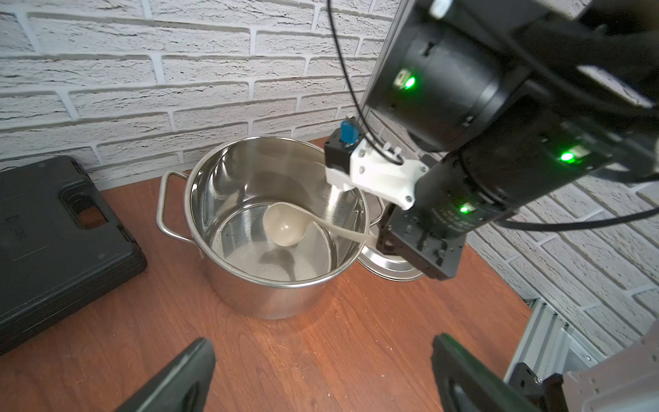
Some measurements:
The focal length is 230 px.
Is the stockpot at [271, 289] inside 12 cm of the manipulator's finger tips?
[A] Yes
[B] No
B

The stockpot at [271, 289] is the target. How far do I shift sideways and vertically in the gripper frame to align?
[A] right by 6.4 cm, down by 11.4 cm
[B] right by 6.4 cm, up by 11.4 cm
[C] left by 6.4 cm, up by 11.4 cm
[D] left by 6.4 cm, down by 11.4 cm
D

